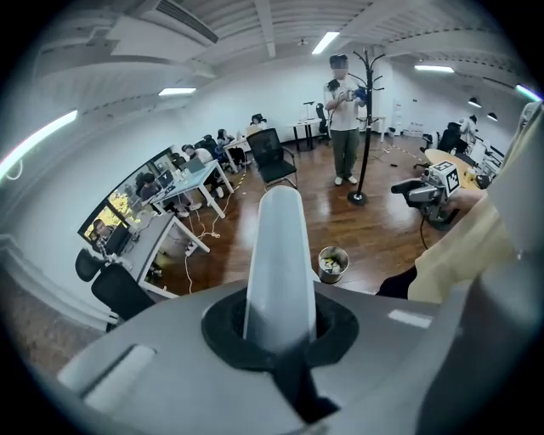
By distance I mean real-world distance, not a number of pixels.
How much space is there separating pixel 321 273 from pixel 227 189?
2454 millimetres

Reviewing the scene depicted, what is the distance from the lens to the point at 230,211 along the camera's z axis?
2.11 meters

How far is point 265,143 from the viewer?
179.3 centimetres

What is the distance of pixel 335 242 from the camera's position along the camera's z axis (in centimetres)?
129.8

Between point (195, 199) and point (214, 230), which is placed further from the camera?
point (195, 199)

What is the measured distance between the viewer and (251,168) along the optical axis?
124.74 inches

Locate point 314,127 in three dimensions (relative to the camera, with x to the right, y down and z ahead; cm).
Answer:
(127.0, -268.0, 346.8)

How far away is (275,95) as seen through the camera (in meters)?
2.87

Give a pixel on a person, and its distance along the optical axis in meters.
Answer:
[344,128], 1.342 meters

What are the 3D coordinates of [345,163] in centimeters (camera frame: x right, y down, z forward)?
(109.5, -75.8, 175.4)

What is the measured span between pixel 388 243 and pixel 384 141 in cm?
355.3

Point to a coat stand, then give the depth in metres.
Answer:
[367,128], 0.992 metres

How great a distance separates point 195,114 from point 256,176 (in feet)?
9.99

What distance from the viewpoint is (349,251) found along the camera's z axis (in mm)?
1187

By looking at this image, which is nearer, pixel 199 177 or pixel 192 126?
pixel 199 177

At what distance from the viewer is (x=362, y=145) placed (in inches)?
108.65

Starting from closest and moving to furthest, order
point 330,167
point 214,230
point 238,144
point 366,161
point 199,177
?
point 366,161
point 199,177
point 214,230
point 330,167
point 238,144

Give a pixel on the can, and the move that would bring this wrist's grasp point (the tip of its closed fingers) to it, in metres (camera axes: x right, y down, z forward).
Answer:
(331, 264), offset (0.531, 0.432, 0.981)

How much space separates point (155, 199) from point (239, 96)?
3451 millimetres

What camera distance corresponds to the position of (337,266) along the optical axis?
1069 millimetres
